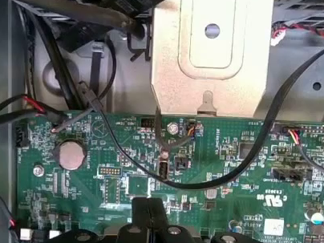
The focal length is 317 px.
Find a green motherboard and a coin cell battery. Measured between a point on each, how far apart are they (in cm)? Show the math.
Green motherboard: pixel (188, 157), depth ≈ 22.1 cm
Coin cell battery: pixel (70, 154), depth ≈ 22.2 cm
Offset in the image plane ≈ 8.2 cm
Depth offset = 22.2 - 22.1 = 0.1 cm
Straight-line distance = sqrt(offset in the image plane^2 + depth offset^2) = sqrt(8.2^2 + 0.1^2) = 8.2 cm
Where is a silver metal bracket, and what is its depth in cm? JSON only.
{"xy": [211, 29], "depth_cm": 12.9}
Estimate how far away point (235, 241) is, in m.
0.103
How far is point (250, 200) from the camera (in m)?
0.221
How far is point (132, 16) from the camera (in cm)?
13.9
